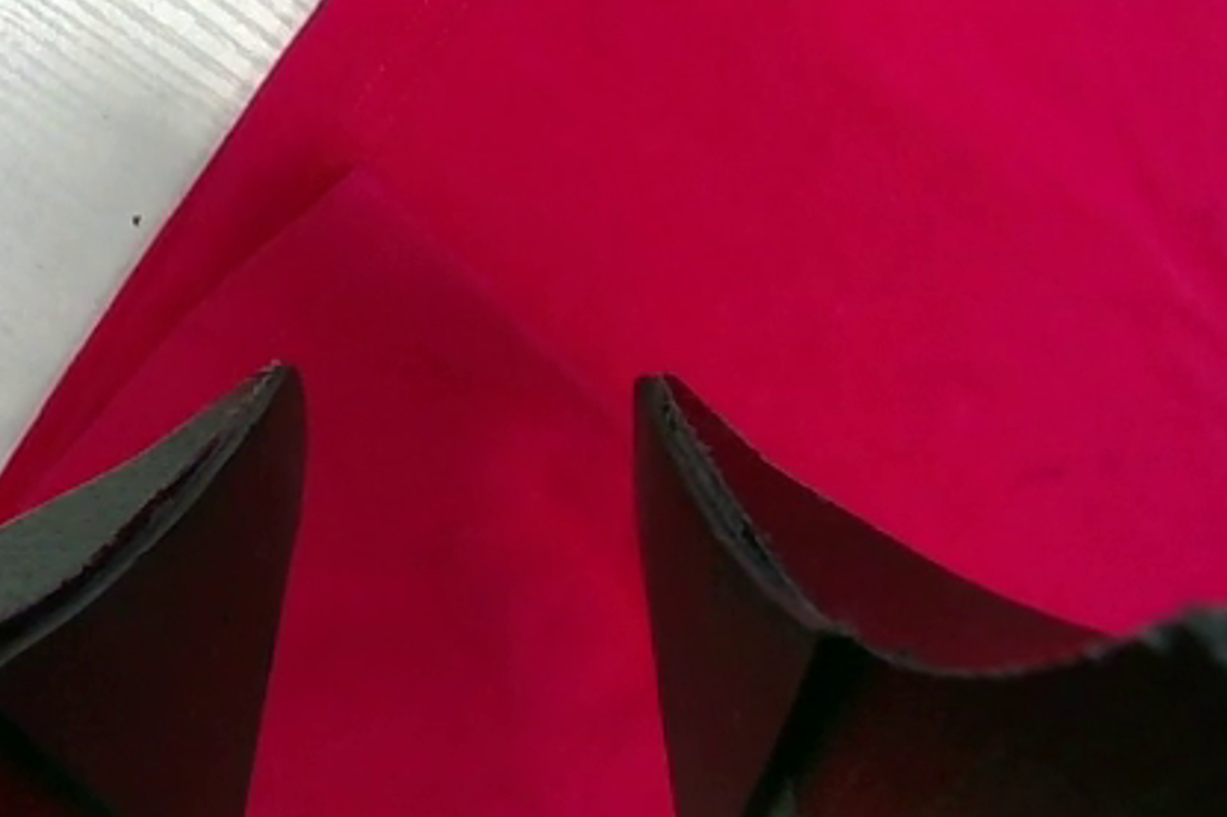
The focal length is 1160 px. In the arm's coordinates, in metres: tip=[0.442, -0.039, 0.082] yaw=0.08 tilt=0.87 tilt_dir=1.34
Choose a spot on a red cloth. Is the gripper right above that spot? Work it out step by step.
Red cloth: pixel (432, 308)
Spot straight below the gripper: (365, 331)
Offset right in the picture ≈ 0.012 m
Offset up in the picture ≈ 0.004 m
Picture right, in the arm's axes = (cos(yaw), sin(yaw)) = (cos(0.08), sin(0.08)) = (0.997, 0.080)
Picture up, in the arm's axes = (-sin(yaw), cos(yaw)) = (-0.080, 0.997)
Move = offset right × picture right + offset up × picture up = 0.012 × (0.997, 0.080) + 0.004 × (-0.080, 0.997) = (0.012, 0.005) m
Target = tip + move = (0.442, -0.039) + (0.012, 0.005) = (0.454, -0.034) m
Distance to move = √(0.012² + 0.005²) = 0.013 m
Lined up (within 0.02 m)? 0.013 < 0.02, so yes
